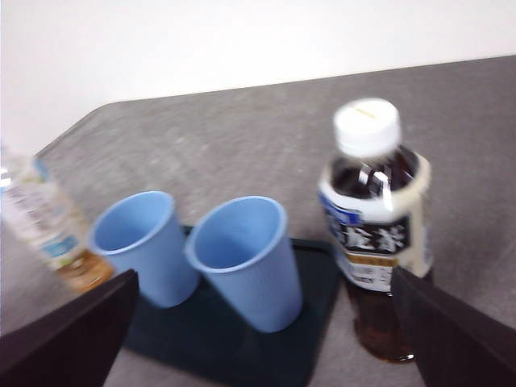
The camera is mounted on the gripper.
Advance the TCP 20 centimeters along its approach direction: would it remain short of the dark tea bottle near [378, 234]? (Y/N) N.
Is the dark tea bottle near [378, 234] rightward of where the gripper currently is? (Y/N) Y.
